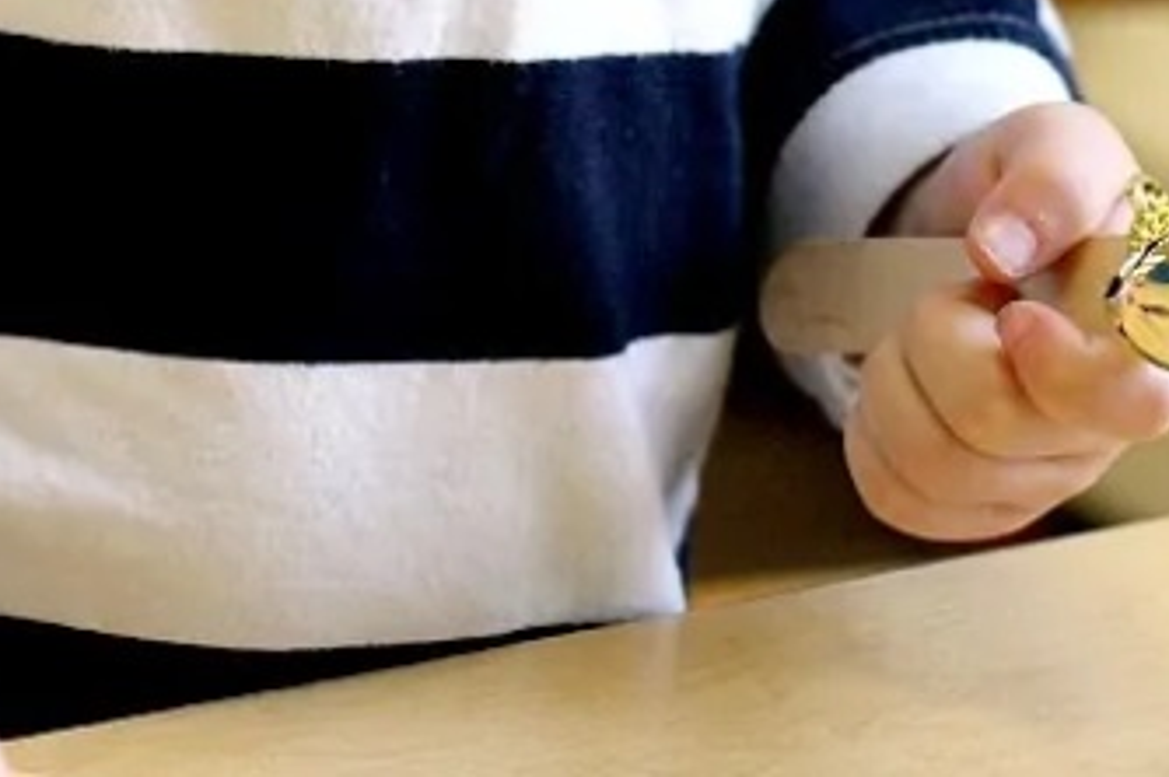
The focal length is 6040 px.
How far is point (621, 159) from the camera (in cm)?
129.8
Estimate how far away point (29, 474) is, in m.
1.256
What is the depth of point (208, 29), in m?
1.248
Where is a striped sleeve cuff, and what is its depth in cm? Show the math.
Location: (890, 152)
Opposite edges: (785, 369), (974, 40)
Apparent size = √((974 − 785)² + (369 − 40)²) = 379 px
Actual size ≈ 8.5 cm
Depth = focal length × actual size ÷ apparent size = 6040 × 8.5 ÷ 379 = 135.5 cm
